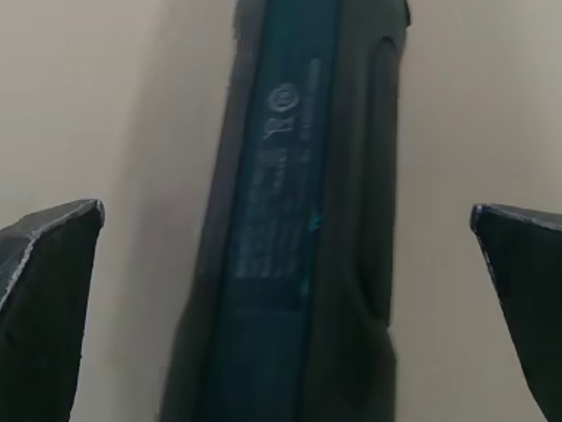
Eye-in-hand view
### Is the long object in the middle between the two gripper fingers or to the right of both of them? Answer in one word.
Between

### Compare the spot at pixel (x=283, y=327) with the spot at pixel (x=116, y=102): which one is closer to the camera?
the spot at pixel (x=283, y=327)

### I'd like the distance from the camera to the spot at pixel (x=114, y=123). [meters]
about 0.135 meters

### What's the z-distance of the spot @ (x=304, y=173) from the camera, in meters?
about 0.086 meters

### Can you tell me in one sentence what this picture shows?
A long dark object with a blue-green strip bearing faint printed markings lies on a pale surface, with a dark gripper finger at each side of the view.

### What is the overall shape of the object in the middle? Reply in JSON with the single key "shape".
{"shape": "elongated"}

